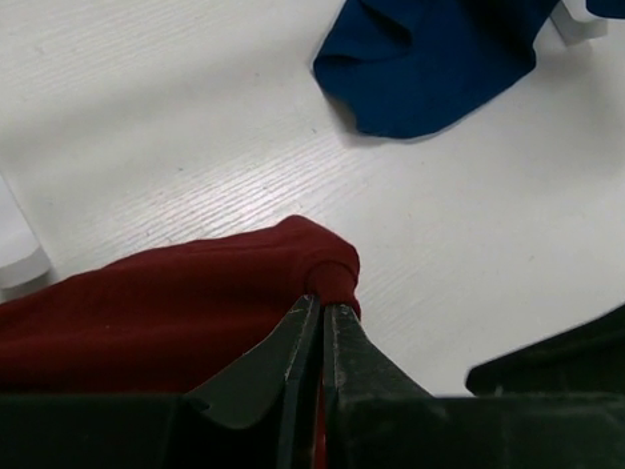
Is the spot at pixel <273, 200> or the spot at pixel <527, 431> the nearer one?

I'd say the spot at pixel <527, 431>.

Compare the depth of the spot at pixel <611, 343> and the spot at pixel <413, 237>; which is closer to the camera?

Looks like the spot at pixel <611, 343>.

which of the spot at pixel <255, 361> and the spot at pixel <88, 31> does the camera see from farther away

Looks like the spot at pixel <88, 31>.

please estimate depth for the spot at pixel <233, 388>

Approximately 8.2 cm.

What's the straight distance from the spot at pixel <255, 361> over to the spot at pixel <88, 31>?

Roughly 35.2 cm in a straight line.

